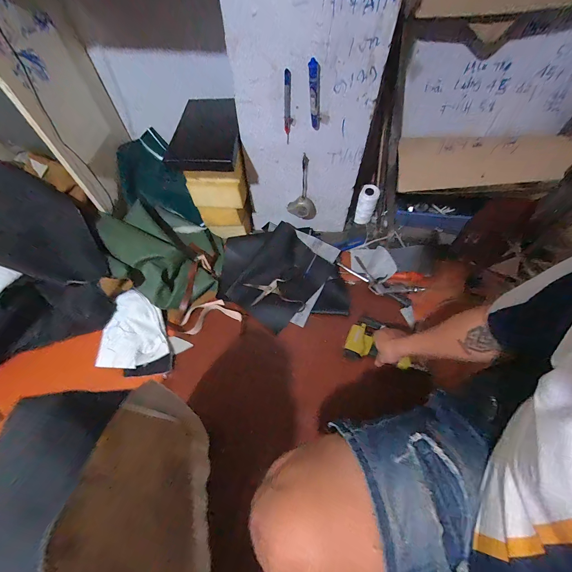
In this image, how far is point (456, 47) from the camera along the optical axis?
62.9 centimetres

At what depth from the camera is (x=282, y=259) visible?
0.87 metres

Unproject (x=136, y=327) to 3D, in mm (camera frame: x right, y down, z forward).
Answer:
(-414, 116, 759)

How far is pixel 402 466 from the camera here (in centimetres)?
31.5

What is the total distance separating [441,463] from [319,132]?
691 mm

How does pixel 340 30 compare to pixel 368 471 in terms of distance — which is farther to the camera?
pixel 340 30

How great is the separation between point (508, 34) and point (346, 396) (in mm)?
900

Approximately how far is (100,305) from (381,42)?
2.881 feet

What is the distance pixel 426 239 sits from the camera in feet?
3.02

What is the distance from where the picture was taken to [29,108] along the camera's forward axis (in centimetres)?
59.4

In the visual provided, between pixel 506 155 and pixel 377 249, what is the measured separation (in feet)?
1.42

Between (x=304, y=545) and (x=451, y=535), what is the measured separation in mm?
159

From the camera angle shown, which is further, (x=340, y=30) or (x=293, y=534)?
(x=340, y=30)

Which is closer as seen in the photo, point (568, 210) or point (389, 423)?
point (389, 423)

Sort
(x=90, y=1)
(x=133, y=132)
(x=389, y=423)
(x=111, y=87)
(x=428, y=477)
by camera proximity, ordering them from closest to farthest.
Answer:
(x=428, y=477) < (x=389, y=423) < (x=90, y=1) < (x=111, y=87) < (x=133, y=132)

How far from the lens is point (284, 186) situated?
0.82 meters

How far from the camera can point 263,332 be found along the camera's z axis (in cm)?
76.1

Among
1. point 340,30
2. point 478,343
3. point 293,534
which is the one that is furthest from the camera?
point 340,30

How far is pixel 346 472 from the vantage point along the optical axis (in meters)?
0.32

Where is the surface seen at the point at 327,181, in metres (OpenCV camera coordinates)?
(0.122, -0.303, 0.793)

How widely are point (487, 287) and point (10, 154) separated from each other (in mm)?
1638

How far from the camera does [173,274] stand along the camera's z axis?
0.78 m

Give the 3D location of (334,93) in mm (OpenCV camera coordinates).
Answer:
(105, -418, 594)
